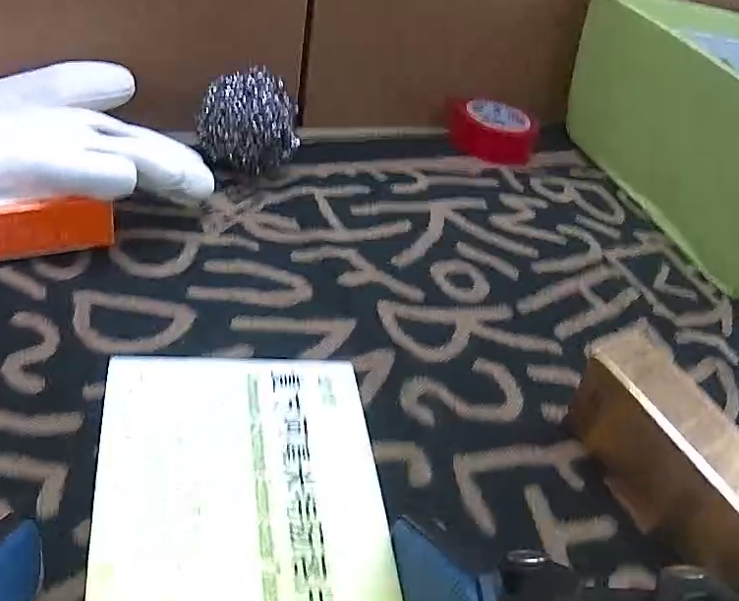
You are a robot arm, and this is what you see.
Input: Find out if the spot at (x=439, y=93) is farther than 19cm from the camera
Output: yes
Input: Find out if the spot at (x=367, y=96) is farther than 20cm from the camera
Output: yes
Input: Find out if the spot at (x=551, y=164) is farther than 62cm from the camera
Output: no
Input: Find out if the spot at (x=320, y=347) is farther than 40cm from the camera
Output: no
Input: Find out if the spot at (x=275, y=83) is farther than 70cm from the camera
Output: no
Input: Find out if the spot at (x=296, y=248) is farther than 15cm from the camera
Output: yes
